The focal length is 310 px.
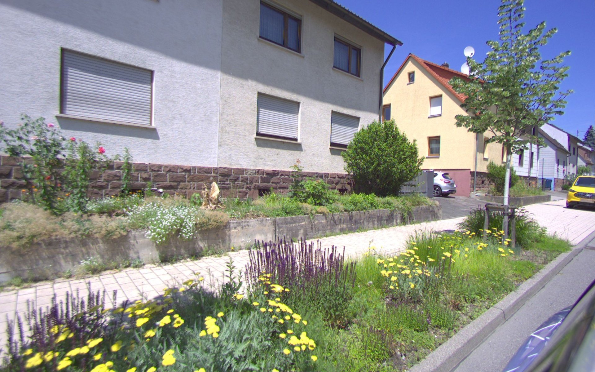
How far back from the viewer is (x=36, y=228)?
12.3 feet

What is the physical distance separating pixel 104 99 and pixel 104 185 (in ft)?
5.95

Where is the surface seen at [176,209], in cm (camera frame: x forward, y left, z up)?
(528, 201, -44)

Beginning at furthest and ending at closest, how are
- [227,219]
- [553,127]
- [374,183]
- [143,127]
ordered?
[553,127] > [374,183] > [143,127] > [227,219]

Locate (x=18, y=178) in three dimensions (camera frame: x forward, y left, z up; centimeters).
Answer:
(580, 519, 7)

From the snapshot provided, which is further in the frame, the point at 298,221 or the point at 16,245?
the point at 298,221

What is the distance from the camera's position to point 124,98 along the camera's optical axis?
7.03m

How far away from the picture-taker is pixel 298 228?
21.9 feet

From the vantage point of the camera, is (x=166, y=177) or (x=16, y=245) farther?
(x=166, y=177)

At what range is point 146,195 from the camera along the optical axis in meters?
6.45

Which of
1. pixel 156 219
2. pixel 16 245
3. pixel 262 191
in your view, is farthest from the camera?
pixel 262 191

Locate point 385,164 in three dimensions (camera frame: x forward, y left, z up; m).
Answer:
(9.90, -2.98, 0.56)

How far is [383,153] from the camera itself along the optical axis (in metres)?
10.1

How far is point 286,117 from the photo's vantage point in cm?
1013

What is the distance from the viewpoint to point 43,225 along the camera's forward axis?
154 inches

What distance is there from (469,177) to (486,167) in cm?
220

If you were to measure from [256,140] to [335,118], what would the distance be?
12.4ft

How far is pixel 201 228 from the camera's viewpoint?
17.1 ft

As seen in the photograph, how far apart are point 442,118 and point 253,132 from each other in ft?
56.5

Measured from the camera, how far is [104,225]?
430 centimetres

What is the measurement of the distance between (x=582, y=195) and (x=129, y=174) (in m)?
22.6

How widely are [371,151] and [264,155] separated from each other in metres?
3.46

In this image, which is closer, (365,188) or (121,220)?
(121,220)
